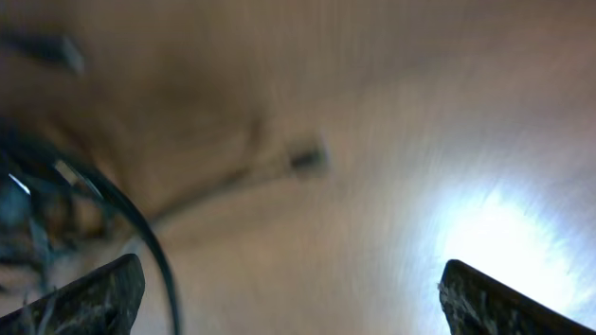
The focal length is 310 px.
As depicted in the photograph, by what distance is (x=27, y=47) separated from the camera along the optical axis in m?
0.21

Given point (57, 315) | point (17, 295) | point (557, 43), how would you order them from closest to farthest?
point (57, 315)
point (557, 43)
point (17, 295)

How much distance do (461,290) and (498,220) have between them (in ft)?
0.54

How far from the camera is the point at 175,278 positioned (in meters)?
0.23

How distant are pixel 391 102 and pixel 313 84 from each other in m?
0.06

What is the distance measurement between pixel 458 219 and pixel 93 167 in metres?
0.26

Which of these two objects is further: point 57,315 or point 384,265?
point 384,265

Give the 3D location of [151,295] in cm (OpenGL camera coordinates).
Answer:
(-10.9, -9.6, -22.7)

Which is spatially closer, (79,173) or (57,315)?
(57,315)

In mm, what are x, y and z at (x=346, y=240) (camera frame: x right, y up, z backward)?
(35, -53, -221)

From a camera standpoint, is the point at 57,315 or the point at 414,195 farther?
the point at 414,195

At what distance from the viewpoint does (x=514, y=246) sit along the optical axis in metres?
0.22

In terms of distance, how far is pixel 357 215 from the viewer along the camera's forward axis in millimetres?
219

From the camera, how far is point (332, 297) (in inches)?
8.88

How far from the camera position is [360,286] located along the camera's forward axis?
8.84 inches

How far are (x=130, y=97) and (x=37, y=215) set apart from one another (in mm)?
112

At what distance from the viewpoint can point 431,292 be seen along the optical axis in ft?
0.74

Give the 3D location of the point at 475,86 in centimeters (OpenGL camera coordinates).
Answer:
(12.1, 5.5, -20.9)

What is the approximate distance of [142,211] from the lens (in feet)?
0.72

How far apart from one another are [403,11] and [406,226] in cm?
14.7

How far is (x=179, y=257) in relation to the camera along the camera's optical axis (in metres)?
0.22

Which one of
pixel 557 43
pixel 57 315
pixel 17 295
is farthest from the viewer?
pixel 17 295
